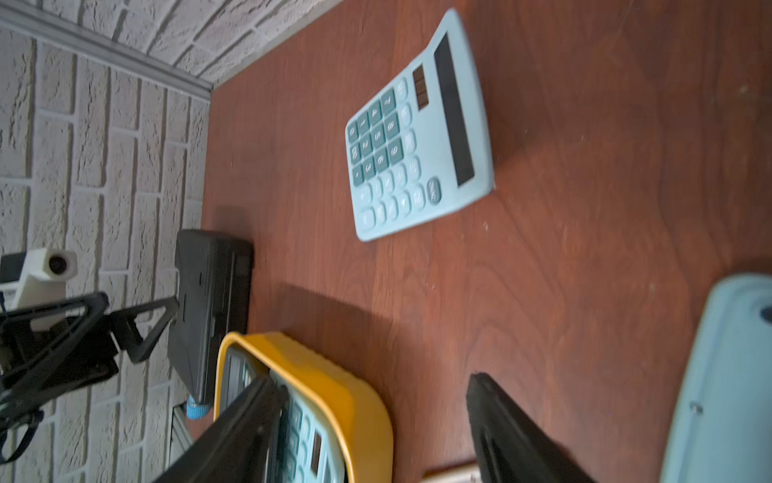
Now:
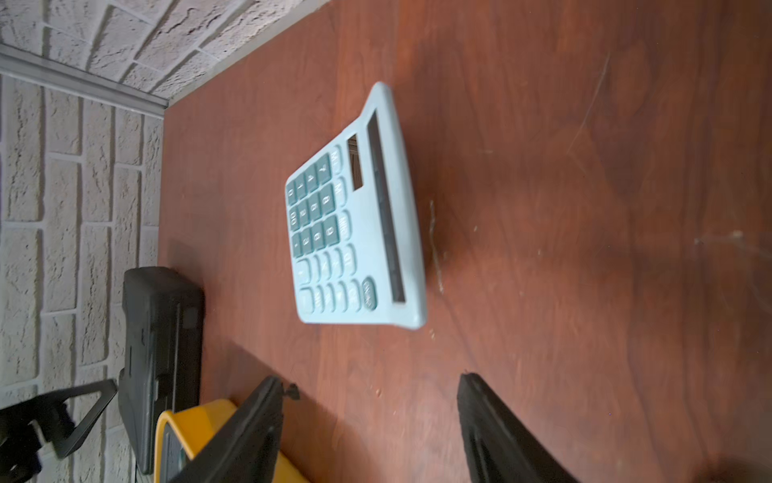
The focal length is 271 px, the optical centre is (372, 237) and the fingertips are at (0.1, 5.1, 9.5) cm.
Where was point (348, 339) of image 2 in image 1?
[404, 249]
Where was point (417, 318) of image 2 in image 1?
[485, 185]
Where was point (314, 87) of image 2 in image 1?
[372, 43]
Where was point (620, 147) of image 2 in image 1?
[650, 42]
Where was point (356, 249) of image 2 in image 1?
[420, 158]
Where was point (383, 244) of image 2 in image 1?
[449, 142]
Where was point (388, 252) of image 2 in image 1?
[454, 148]
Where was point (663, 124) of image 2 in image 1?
[685, 18]
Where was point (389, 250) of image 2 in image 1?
[455, 146]
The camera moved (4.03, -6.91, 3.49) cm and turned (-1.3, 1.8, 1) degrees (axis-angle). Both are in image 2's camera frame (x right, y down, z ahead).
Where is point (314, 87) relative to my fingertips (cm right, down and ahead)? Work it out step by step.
Same point in image 1: (372, 43)
Lens distortion: small, but non-square pixels can throw off triangulation
Depth ≈ 24.7 cm
Right of the camera ≈ -5.3 cm
Down from the camera ≈ -12.7 cm
From the fingertips = (right, down, depth) - fingertips = (-5.3, -12.7, 24.7) - (0.1, 5.1, 9.5) = (-5.4, -17.8, 15.2) cm
Would the fingertips close on that exact spot? no
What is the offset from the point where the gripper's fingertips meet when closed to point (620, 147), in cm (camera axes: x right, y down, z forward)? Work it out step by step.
Same point in image 1: (650, 42)
Lens distortion: small, but non-square pixels can throw off triangulation
Depth ≈ 11.4 cm
Right of the camera ≈ 10.5 cm
Down from the camera ≈ -3.5 cm
From the fingertips = (right, down, depth) - fingertips = (10.5, -3.5, 11.4) - (0.1, 5.1, 9.5) = (10.4, -8.6, 1.9) cm
Would the fingertips close on that exact spot? no
